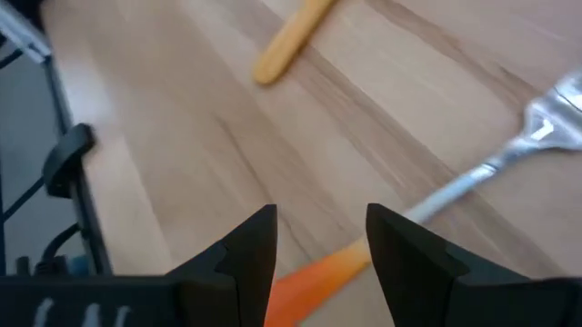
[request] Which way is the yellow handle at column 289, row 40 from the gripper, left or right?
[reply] left
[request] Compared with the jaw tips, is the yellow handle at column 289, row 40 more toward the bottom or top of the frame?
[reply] top
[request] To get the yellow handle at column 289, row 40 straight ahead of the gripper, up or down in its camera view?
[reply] up
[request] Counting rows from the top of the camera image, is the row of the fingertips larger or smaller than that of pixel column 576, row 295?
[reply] smaller
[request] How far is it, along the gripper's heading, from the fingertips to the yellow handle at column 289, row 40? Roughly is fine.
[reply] 9 cm
